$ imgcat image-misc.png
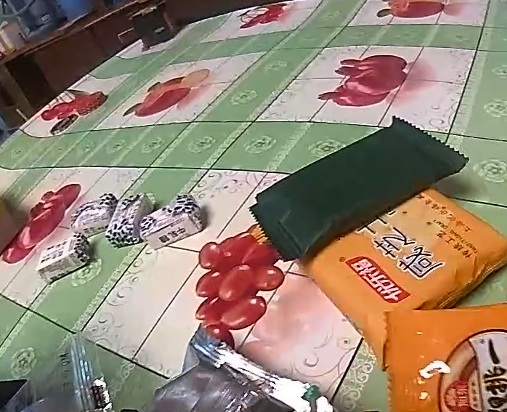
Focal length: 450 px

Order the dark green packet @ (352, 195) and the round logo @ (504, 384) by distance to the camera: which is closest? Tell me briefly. Looks like the round logo.
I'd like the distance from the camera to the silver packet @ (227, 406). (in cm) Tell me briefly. 13.3cm, roughly.
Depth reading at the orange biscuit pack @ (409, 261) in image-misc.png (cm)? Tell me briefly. Maybe 16.4cm.
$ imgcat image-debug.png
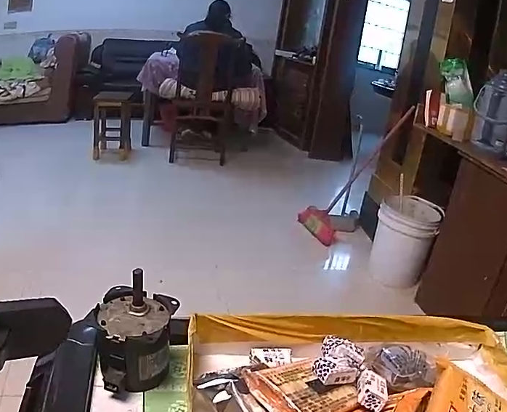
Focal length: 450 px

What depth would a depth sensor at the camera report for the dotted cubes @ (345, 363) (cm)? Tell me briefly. That's 31.3cm.
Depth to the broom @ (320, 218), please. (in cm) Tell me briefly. Maybe 248.4cm.
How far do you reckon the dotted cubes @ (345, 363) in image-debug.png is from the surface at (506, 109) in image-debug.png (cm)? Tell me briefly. Somewhere around 161.2cm.
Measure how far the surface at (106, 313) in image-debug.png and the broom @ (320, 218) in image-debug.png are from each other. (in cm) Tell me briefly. Roughly 221.7cm in a straight line.
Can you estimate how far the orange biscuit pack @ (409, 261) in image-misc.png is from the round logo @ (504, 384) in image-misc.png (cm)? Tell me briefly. ~6.1cm
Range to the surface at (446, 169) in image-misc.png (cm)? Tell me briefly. Roughly 18.8cm from the viewpoint.
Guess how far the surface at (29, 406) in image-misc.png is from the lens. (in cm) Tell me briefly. It's 16.2cm away.
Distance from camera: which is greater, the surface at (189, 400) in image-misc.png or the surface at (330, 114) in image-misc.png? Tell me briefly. The surface at (330, 114) in image-misc.png is further.
